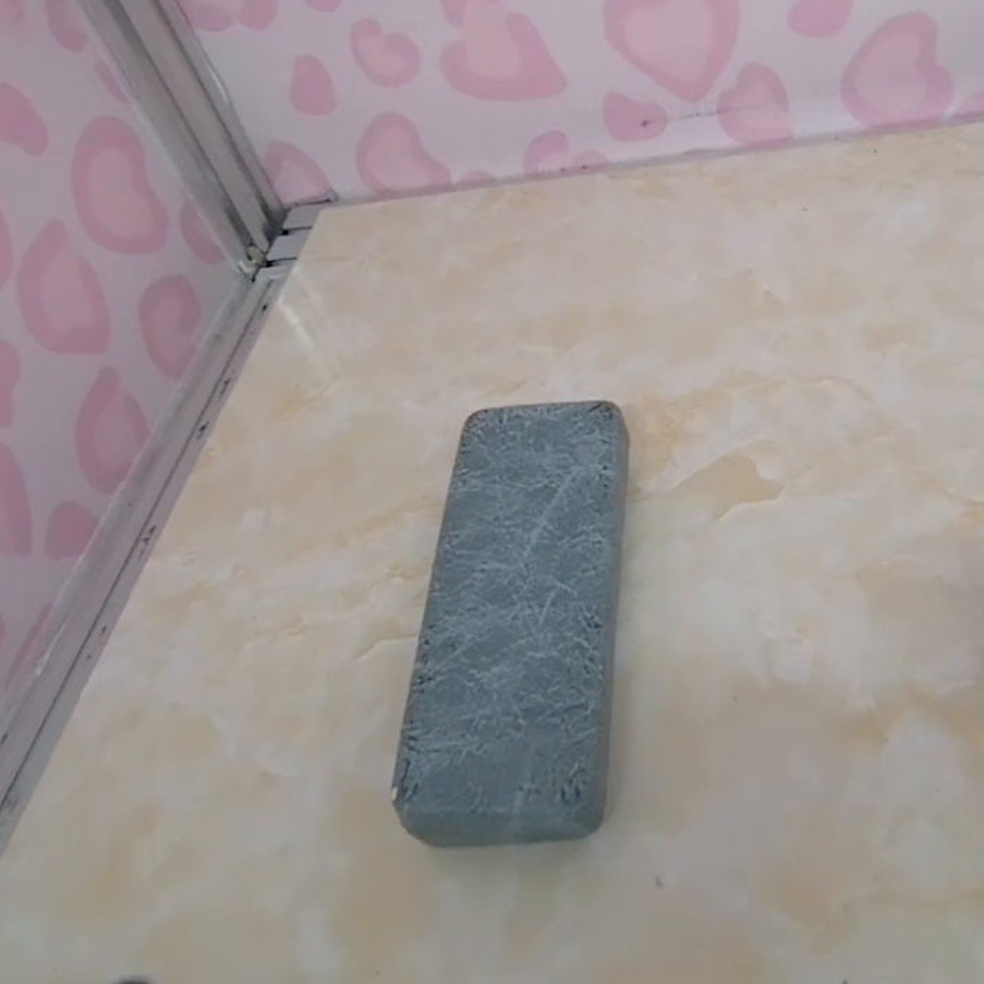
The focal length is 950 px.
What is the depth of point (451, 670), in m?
0.315
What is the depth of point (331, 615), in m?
0.386
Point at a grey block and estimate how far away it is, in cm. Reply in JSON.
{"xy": [504, 748], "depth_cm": 29.7}
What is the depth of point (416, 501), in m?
0.416
